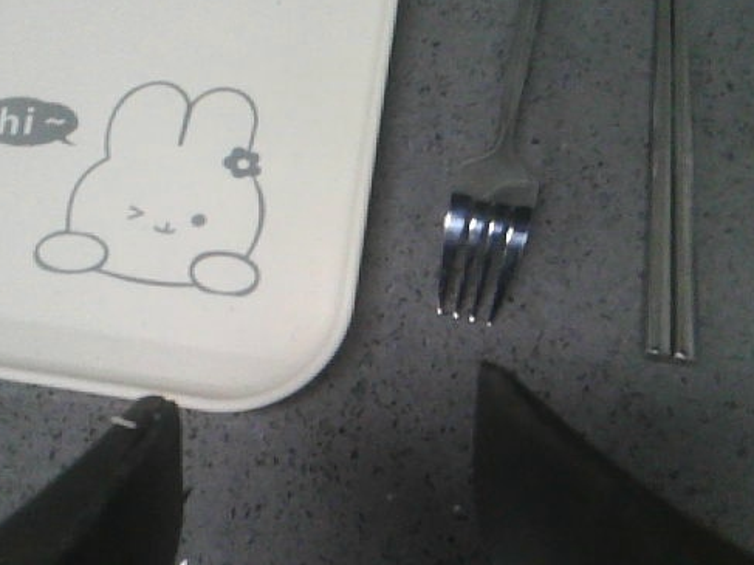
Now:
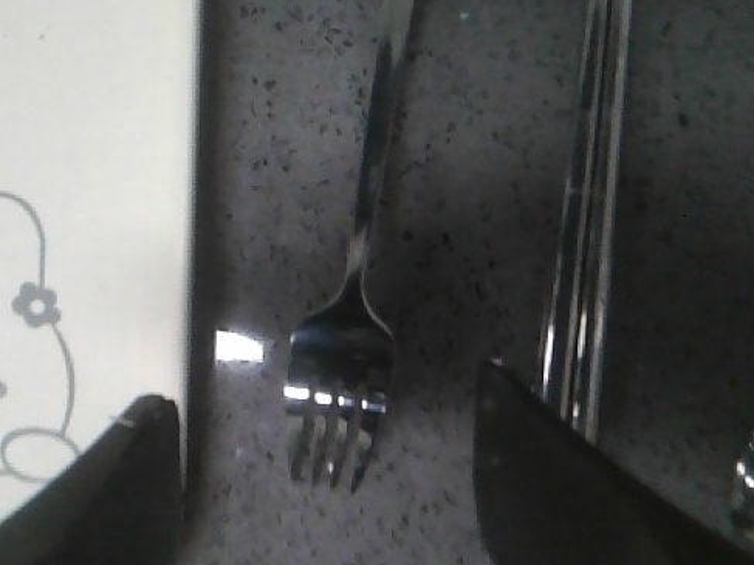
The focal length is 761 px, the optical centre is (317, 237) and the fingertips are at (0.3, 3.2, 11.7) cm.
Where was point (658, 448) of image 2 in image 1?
[747, 304]
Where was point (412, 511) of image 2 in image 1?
[542, 344]
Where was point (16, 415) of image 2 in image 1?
[209, 241]
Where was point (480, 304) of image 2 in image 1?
[593, 190]
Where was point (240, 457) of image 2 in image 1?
[393, 292]
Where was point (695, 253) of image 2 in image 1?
[752, 166]
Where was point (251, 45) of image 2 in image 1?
[423, 21]
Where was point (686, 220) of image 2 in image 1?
[741, 145]
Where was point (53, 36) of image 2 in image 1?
[286, 2]
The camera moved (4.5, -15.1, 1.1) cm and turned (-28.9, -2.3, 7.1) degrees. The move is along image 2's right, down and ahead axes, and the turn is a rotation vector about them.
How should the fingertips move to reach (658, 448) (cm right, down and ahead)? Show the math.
In image 1: (747, 304)
Lens distortion: small
Corrected for the turn = (747, 304) rotated by (28.9, 2.3, -7.1) degrees = (819, -170)
Parallax in y = -170 − 448 = -618 px
Pixels from centre = -170 − 237 = -407 px
Depth = (focal length × move down − pixels from centre × move ahead) / parallax = (761 × (-15.1) − (-407) × 1.1) / (-618) = (-11491.1 − (-447.7)) / (-618) = -11043.4 / (-618) = 17.9 cm
Right of the camera = (x − centre x) × depth / focal length = (658 − 317) × 17.9 / 761 = 8.0 cm
Down from the camera = (y − centre y) × depth / focal length = (448 − 237) × 17.9 / 761 = 5.0 cm
From the fingertips = (right, down, depth) − fingertips = (8.0, 5.0, 17.9) − (0.3, 3.2, 11.7) = (7.7, 1.8, 6.2) cm
Between the fingers? no
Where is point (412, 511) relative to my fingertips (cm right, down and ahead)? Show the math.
In image 1: (542, 344)
Lens distortion: small
Corrected for the turn = (542, 344) rotated by (28.9, 2.3, -7.1) degrees = (580, -89)
Parallax in y = -89 − 511 = -600 px
Pixels from centre = -89 − 237 = -326 px
Depth = (focal length × move down − pixels from centre × move ahead) / parallax = (761 × (-15.1) − (-326) × 1.1) / (-600) = (-11491.1 − (-358.6)) / (-600) = -11132.5 / (-600) = 18.6 cm
Right of the camera = (x − centre x) × depth / focal length = (412 − 317) × 18.6 / 761 = 2.3 cm
Down from the camera = (y − centre y) × depth / focal length = (511 − 237) × 18.6 / 761 = 6.7 cm
From the fingertips = (right, down, depth) − fingertips = (2.3, 6.7, 18.6) − (0.3, 3.2, 11.7) = (2.0, 3.5, 6.9) cm
Between the fingers? no
